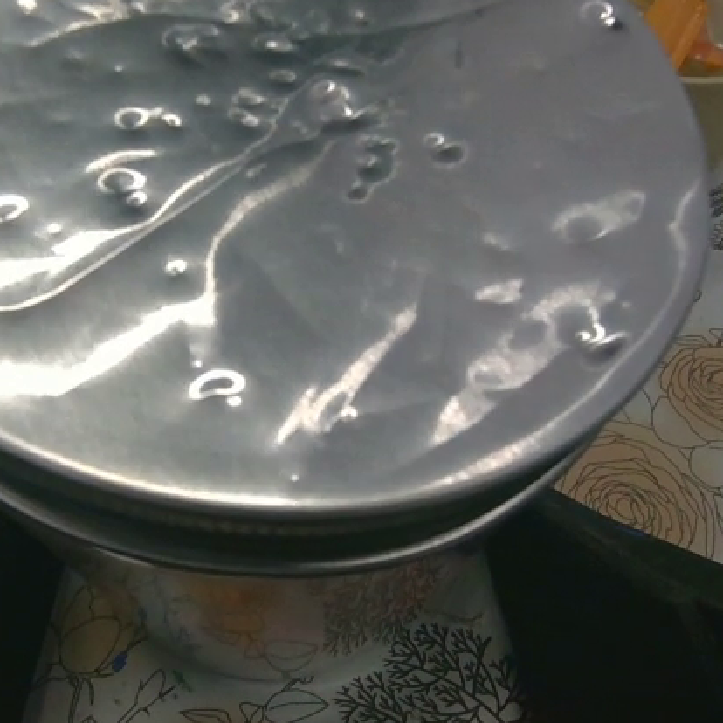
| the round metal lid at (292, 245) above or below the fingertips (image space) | above |
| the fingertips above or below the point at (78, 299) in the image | below |
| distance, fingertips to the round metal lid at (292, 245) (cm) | 10 |
